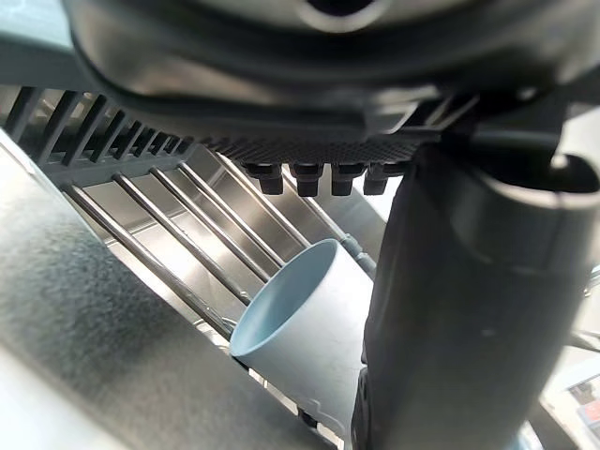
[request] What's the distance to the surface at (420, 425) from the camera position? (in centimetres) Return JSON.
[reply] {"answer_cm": 6.6}
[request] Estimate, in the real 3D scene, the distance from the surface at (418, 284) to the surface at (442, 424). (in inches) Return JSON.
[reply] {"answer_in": 1.4}
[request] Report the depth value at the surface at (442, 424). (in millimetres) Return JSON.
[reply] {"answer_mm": 64}
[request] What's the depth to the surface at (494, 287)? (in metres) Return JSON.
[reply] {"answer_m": 0.048}
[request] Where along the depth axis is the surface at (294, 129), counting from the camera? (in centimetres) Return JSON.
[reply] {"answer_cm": 5.4}
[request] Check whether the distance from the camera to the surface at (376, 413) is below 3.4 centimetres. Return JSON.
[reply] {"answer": false}
